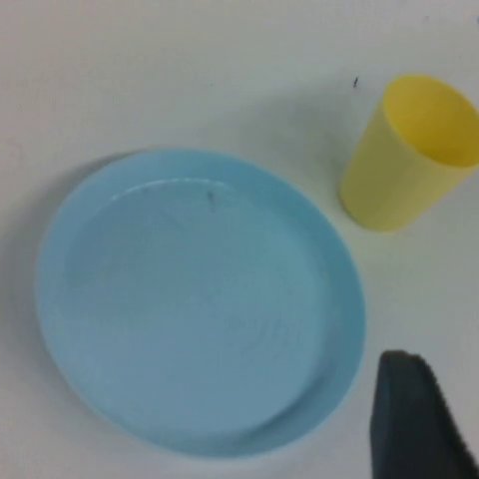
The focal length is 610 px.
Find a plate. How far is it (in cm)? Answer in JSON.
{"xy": [202, 304], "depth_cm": 35.1}
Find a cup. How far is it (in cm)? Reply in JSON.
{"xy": [425, 140], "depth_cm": 43.9}
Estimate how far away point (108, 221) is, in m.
0.363
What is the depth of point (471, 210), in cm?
48.7
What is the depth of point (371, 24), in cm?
60.3
